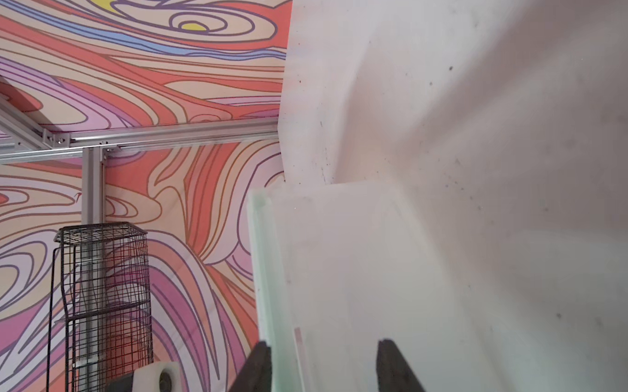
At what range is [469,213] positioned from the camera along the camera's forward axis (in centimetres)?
11.7

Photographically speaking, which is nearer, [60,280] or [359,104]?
[359,104]

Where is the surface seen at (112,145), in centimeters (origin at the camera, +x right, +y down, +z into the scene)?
(-40.5, -9.7, 63.6)

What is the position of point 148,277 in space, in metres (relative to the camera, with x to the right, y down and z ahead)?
(-0.296, 0.135, 0.575)

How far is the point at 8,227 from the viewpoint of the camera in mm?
588

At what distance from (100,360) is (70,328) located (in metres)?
0.070

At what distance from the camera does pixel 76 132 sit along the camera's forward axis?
62.3 cm

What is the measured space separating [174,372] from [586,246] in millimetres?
301

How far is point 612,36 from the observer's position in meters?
0.063

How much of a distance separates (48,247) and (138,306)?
201 millimetres

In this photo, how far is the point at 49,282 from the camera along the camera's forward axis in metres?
0.577

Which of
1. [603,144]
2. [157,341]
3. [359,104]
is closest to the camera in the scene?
[603,144]

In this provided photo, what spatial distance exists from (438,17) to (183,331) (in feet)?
2.072

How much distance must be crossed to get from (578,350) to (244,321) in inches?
23.51

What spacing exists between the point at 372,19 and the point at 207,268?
22.11 inches

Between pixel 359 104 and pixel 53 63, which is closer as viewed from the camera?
pixel 359 104

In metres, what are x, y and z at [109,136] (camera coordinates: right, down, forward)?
(-0.410, -0.114, 0.634)

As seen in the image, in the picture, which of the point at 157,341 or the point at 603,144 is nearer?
the point at 603,144

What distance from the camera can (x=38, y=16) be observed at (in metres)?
0.386

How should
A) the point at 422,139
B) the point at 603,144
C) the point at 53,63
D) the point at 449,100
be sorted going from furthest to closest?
the point at 53,63, the point at 422,139, the point at 449,100, the point at 603,144

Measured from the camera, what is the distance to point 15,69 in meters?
0.460

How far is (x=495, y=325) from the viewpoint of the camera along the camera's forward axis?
0.112 metres

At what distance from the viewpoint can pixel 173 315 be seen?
59.8 cm
